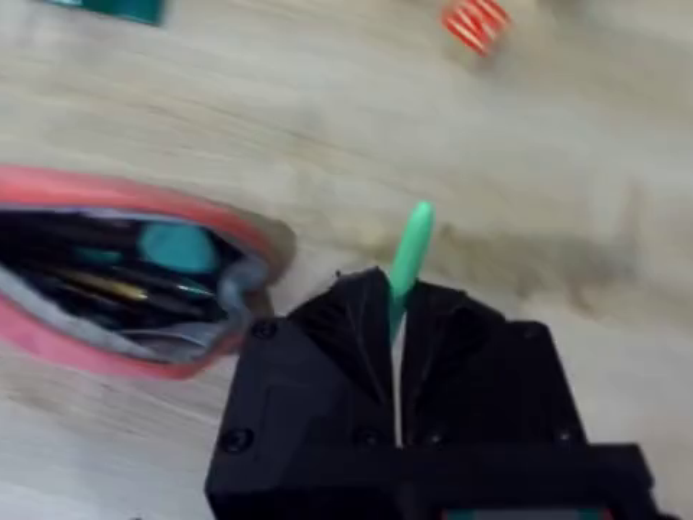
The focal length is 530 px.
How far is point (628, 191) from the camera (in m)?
0.335
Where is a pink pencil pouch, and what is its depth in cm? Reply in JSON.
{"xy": [103, 269], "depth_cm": 29.1}
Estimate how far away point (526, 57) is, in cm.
33.9
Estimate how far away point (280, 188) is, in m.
0.331
